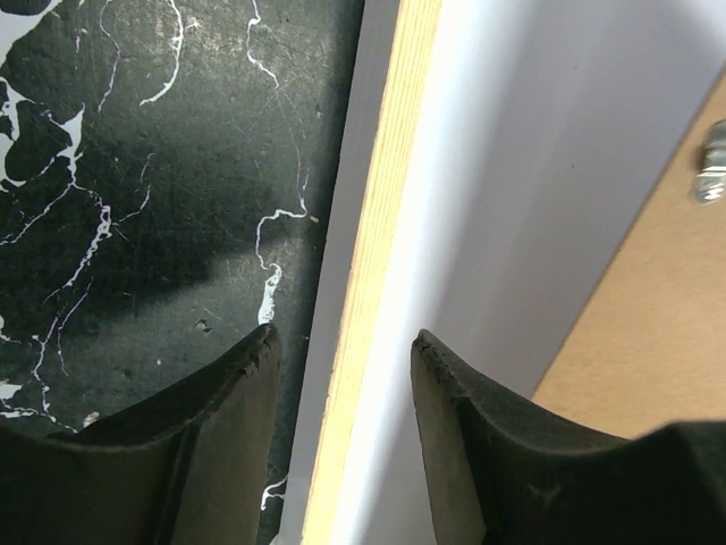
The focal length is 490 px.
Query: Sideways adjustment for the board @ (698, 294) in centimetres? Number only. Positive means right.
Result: 10.8
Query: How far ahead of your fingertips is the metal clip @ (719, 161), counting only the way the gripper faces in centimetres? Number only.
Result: 2.8
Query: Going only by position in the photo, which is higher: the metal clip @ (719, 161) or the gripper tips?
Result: the metal clip @ (719, 161)
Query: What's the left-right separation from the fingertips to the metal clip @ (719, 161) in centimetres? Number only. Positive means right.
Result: 10.4
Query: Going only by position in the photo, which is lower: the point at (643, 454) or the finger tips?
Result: the point at (643, 454)
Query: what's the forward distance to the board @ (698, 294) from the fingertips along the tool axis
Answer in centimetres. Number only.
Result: 0.8
